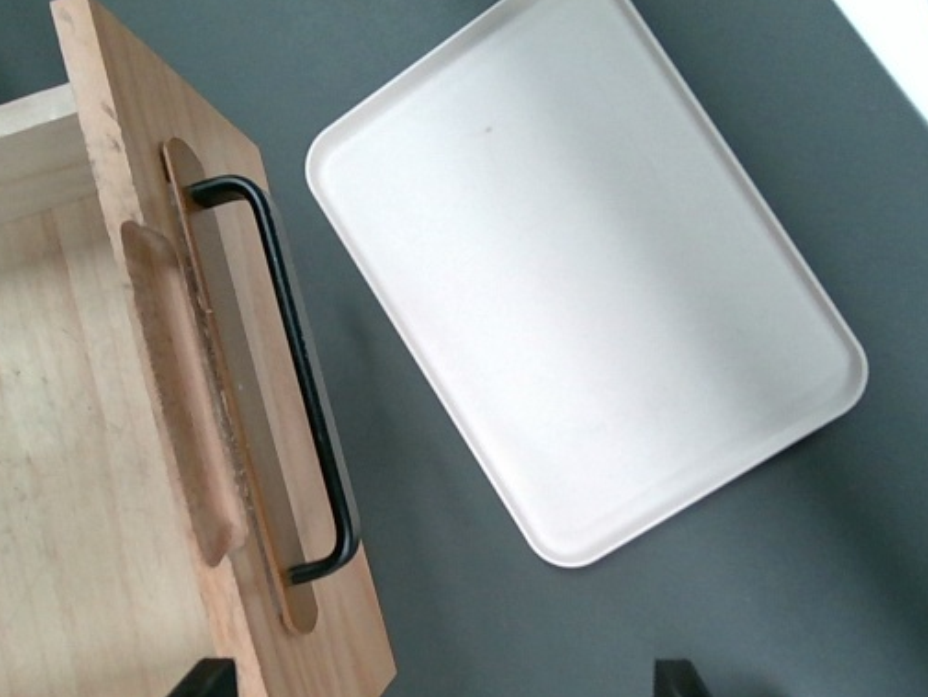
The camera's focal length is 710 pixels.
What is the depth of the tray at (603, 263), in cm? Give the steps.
Actual span ≈ 38.9 cm
Edge pixels: (443, 42), (721, 487)
Span in pixels = sqrt((721 - 443)^2 + (487 - 42)^2) = 525 px
Depth = focal length * actual span / span in pixels = 710 * 38.9 / 525 = 52.6 cm
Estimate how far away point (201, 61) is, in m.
0.565
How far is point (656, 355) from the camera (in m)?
0.517
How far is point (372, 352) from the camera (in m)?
0.550
